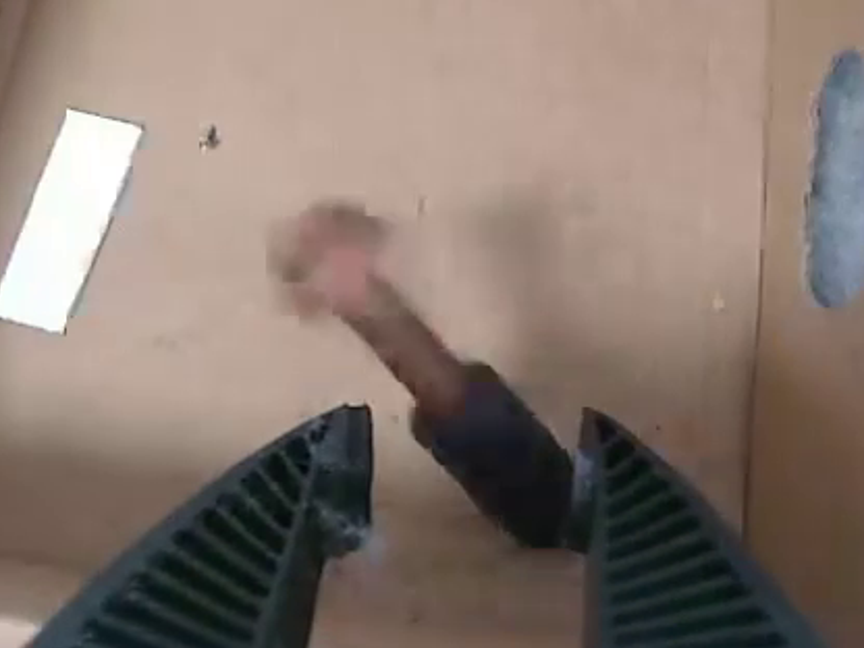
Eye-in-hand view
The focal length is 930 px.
<question>Edge to edge, how wide is the white label? Tell me briefly.</question>
<answer>That'd be about 1.9 cm.</answer>
<question>How long do you think the white label is? Tell me briefly.</question>
<answer>Maybe 5.1 cm.</answer>
<question>Distance of the white label at pixel (69, 219) relative to the cardboard box at pixel (838, 410)? Tell me briefly.</question>
<answer>That's roughly 16.2 cm.</answer>
